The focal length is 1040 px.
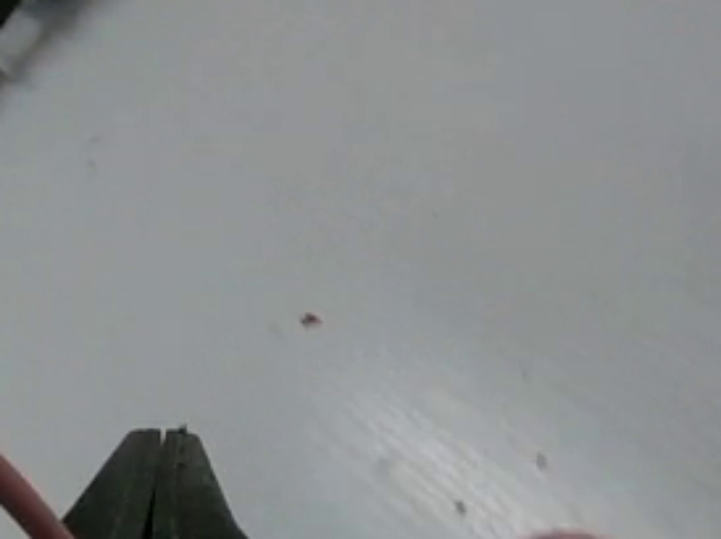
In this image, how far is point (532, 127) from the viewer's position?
0.967 feet

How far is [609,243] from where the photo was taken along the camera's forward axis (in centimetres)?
27.0

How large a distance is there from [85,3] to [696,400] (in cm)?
28.3

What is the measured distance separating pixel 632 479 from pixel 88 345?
6.82 inches

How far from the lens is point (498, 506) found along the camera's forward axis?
25.1cm

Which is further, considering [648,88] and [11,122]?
[11,122]

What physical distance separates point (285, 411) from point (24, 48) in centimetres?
21.6

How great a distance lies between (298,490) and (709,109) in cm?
14.2

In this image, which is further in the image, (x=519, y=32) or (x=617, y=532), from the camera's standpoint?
(x=519, y=32)

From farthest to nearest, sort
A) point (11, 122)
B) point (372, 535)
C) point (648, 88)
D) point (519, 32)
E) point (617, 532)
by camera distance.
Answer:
point (11, 122), point (519, 32), point (648, 88), point (372, 535), point (617, 532)

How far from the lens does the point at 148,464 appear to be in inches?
4.98

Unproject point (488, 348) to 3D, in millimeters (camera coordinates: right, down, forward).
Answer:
(31, 20, 270)

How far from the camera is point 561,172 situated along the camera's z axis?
0.935 feet

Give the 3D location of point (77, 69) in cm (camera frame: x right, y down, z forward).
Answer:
(-10.9, -7.7, 39.2)

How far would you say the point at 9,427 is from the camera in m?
0.325

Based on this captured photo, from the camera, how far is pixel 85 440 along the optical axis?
1.018 feet

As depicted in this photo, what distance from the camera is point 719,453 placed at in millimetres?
237

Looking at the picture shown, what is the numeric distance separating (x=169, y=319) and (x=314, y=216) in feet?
0.181

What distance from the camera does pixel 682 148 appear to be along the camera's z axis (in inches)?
10.80

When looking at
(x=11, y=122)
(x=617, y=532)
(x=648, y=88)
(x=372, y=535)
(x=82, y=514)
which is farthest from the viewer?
(x=11, y=122)

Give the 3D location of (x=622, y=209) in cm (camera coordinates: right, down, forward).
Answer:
(6.4, -1.5, 27.3)

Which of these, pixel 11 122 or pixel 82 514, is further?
pixel 11 122

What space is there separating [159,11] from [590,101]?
0.569 ft
